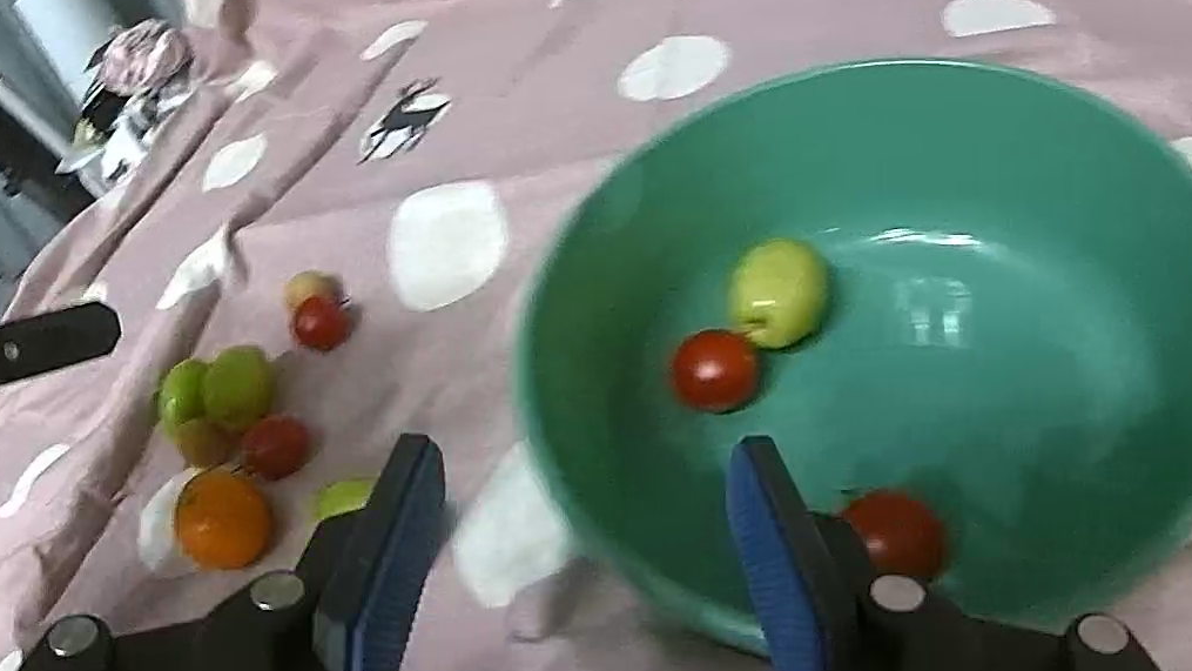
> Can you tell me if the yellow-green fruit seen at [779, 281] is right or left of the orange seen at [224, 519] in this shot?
Right
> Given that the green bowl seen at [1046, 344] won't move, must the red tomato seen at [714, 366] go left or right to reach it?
Right
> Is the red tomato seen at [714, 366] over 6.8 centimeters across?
No
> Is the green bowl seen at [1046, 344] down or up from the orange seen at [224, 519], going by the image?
Up
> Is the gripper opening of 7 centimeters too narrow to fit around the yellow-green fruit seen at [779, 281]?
No
